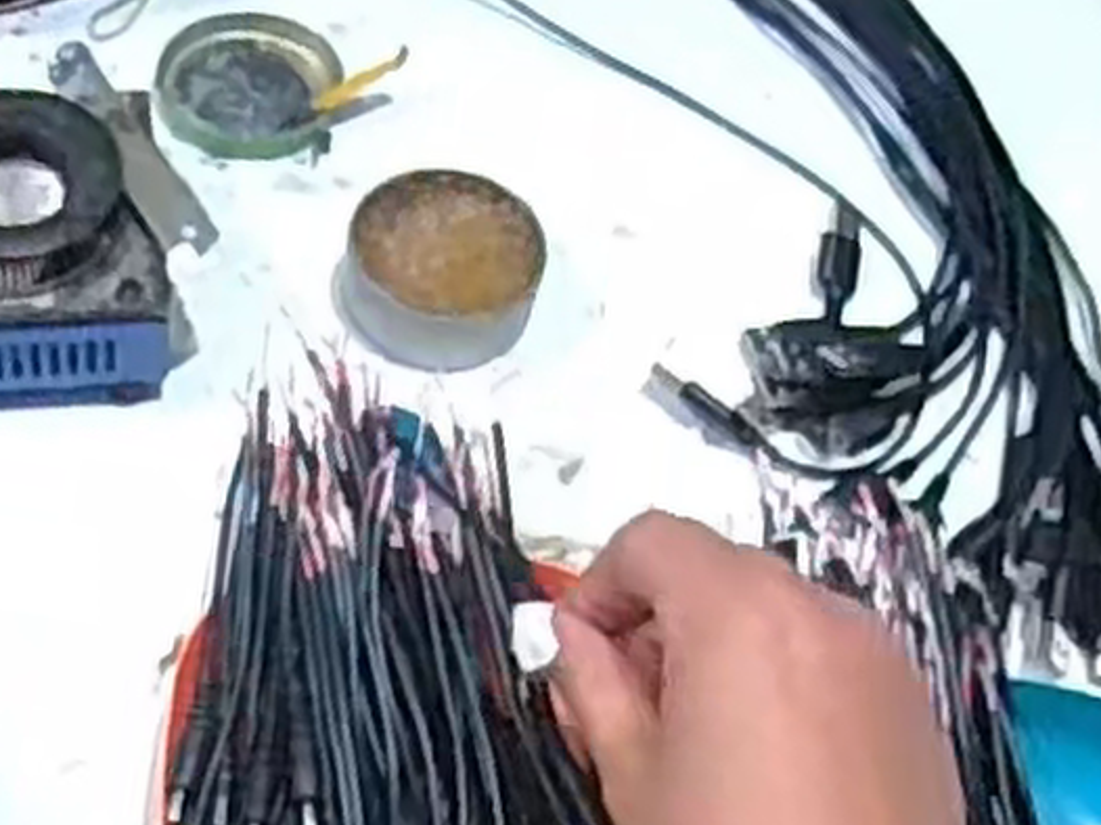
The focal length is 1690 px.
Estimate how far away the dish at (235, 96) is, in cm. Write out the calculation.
Edge pixels: (154, 77), (342, 77)
Actual span ≈ 6.9 cm
Apparent span = 342 - 154 = 188 px
Depth = focal length * actual span / apparent span = 1690 * 6.9 / 188 = 62.0 cm
